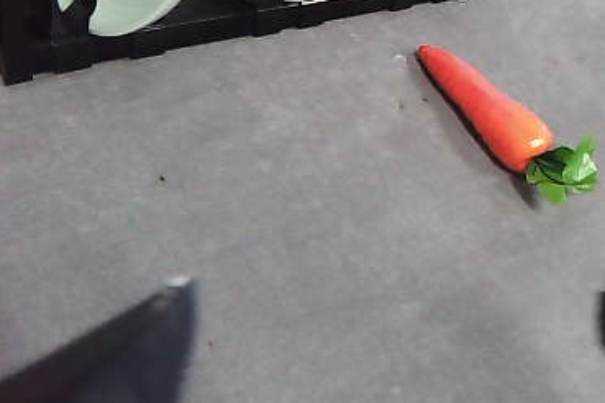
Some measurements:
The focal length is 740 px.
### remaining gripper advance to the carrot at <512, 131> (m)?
0.407

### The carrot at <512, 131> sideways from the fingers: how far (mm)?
79 right

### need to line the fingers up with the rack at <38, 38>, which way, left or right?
left

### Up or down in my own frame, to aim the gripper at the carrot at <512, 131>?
down

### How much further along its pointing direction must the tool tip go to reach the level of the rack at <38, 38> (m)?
0.346

